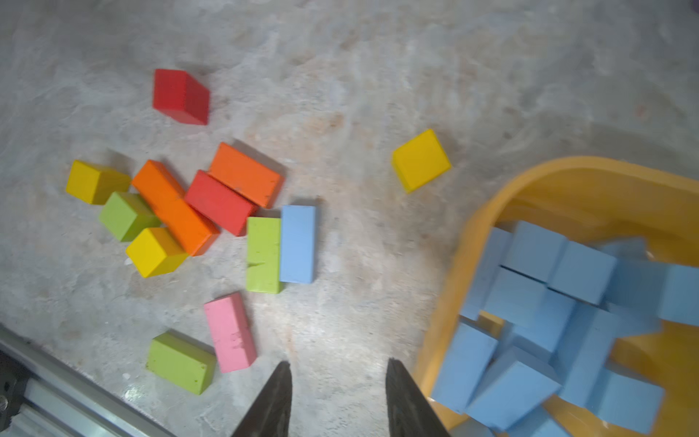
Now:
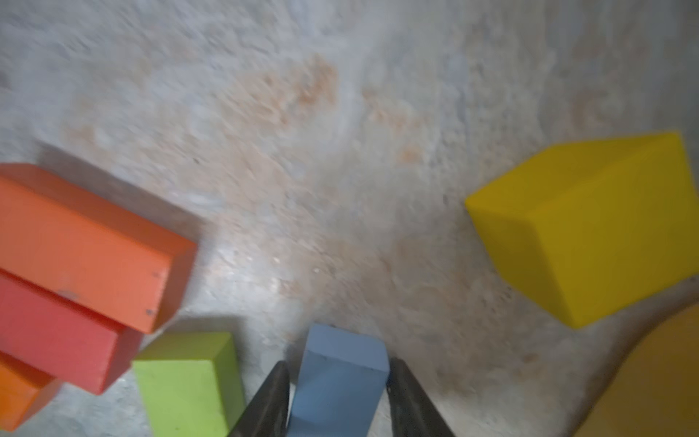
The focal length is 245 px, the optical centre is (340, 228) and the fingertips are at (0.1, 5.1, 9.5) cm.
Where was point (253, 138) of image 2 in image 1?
[312, 138]
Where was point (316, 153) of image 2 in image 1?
[334, 144]
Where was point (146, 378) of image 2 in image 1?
[253, 226]
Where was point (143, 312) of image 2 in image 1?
[264, 197]
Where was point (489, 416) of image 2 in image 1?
[409, 269]
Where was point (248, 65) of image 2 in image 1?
[314, 114]
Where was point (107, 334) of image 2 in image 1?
[248, 206]
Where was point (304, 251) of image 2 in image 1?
[327, 182]
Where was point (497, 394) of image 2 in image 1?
[412, 256]
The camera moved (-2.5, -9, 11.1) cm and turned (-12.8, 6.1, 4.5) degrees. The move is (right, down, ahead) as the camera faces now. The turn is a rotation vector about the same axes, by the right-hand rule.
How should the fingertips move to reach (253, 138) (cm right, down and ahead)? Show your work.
In image 1: (312, 138)
Lens distortion: small, but non-square pixels can throw off triangulation
Depth ≈ 8.1 cm
Right of the camera ≈ -2.8 cm
Down from the camera ≈ -2.8 cm
From the fingertips = (right, down, depth) − fingertips = (-2.8, -2.8, 8.1) − (0.1, 5.1, 9.5) = (-2.9, -7.9, -1.4) cm
If I closed now, would that point be between the fingertips? no
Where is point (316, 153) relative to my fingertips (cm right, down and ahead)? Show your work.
In image 1: (334, 144)
Lens distortion: small, but non-square pixels can throw off triangulation
Depth ≈ 8.1 cm
Right of the camera ≈ -0.8 cm
Down from the camera ≈ -2.3 cm
From the fingertips = (right, down, depth) − fingertips = (-0.8, -2.3, 8.1) − (0.1, 5.1, 9.5) = (-0.9, -7.4, -1.4) cm
If I closed now, would that point be between the fingertips? no
